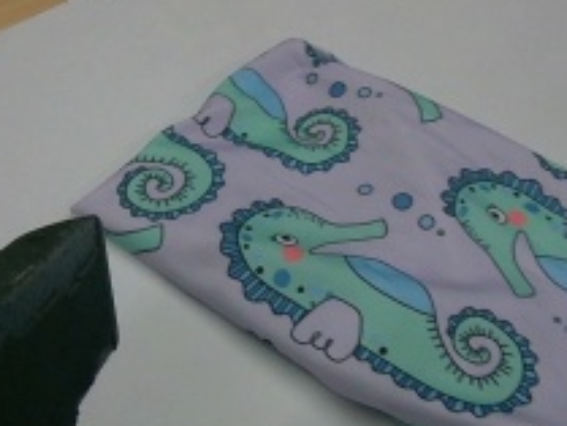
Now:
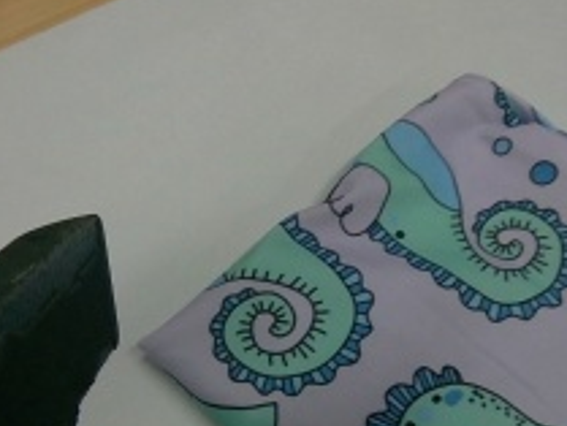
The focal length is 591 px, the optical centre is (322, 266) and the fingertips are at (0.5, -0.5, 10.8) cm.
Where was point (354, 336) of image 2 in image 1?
[212, 187]
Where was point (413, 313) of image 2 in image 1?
[251, 173]
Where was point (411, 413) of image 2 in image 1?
[249, 222]
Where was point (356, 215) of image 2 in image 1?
[213, 124]
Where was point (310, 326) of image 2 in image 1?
[183, 184]
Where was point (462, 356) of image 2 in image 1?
[283, 193]
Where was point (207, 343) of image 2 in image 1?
[115, 199]
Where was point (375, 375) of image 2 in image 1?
[227, 206]
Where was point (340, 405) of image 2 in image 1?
[204, 223]
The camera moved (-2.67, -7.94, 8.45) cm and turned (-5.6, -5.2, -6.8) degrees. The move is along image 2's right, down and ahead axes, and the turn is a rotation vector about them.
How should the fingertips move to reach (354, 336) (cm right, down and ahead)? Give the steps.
In image 1: (212, 187)
Lens distortion: small
With the camera's turn undone = (212, 187) rotated by (5.6, 5.2, 6.8) degrees = (279, 119)
Disparity in y = 119 − 336 = -217 px
Pixels from centre = 119 − 266 = -147 px
Depth = (focal length × move down − pixels from centre × move ahead) / disparity = (591 × (-7.94) − (-147) × 8.45) / (-217) = (-4692.54 − (-1242.15)) / (-217) = -3450.39 / (-217) = 15.9 cm
Right of the camera = (x − centre x) × depth / focal length = (354 − 322) × 15.9 / 591 = 0.9 cm
Down from the camera = (y − centre y) × depth / focal length = (336 − 266) × 15.9 / 591 = 1.9 cm
From the fingertips = (right, down, depth) − fingertips = (0.9, 1.9, 15.9) − (0.5, -0.5, 10.8) = (0.4, 2.4, 5.1) cm
Would the fingertips close on that exact spot? no
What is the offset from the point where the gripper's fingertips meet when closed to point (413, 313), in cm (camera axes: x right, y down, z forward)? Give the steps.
In image 1: (251, 173)
Lens distortion: small
With the camera's turn undone = (251, 173) rotated by (5.6, 5.2, 6.8) degrees = (319, 109)
Disparity in y = 109 − 313 = -204 px
Pixels from centre = 109 − 266 = -157 px
Depth = (focal length × move down − pixels from centre × move ahead) / disparity = (591 × (-7.94) − (-157) × 8.45) / (-204) = (-4692.54 − (-1326.65)) / (-204) = -3365.89 / (-204) = 16.5 cm
Right of the camera = (x − centre x) × depth / focal length = (413 − 322) × 16.5 / 591 = 2.5 cm
Down from the camera = (y − centre y) × depth / focal length = (313 − 266) × 16.5 / 591 = 1.3 cm
From the fingertips = (right, down, depth) − fingertips = (2.5, 1.3, 16.5) − (0.5, -0.5, 10.8) = (2.0, 1.8, 5.7) cm
Would the fingertips close on that exact spot? no
